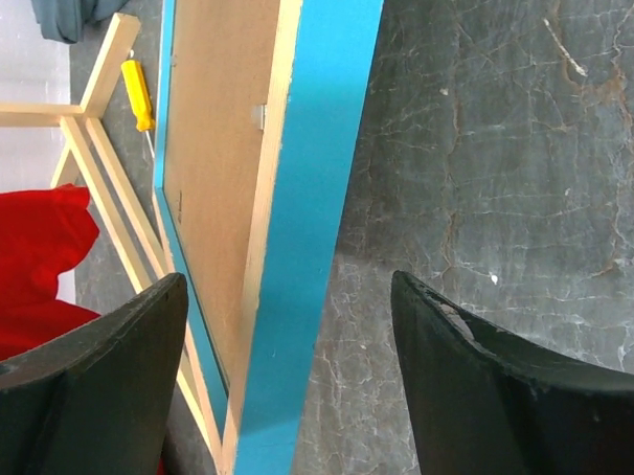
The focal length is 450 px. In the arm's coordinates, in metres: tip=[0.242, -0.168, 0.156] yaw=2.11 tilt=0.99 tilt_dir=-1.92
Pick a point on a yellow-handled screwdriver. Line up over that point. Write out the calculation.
Yellow-handled screwdriver: pixel (131, 69)
Spot straight below the gripper: (470, 225)
Error right in the picture ≈ -0.324 m
Error up in the picture ≈ 0.118 m
Picture right, in the arm's axes = (cos(yaw), sin(yaw)) = (cos(2.11), sin(2.11)) = (-0.513, 0.858)
Picture up, in the arm's axes = (-sin(yaw), cos(yaw)) = (-0.858, -0.513)
Move = error right · picture right + error up · picture up = -0.324 · (-0.513, 0.858) + 0.118 · (-0.858, -0.513) = (0.065, -0.339) m
Target = tip + move = (0.242, -0.168) + (0.065, -0.339) = (0.307, -0.507) m
Distance to move = √(0.065² + (-0.339)²) = 0.345 m
Lined up before the move (within 0.02 m)? 0.345 ≥ 0.02, so no
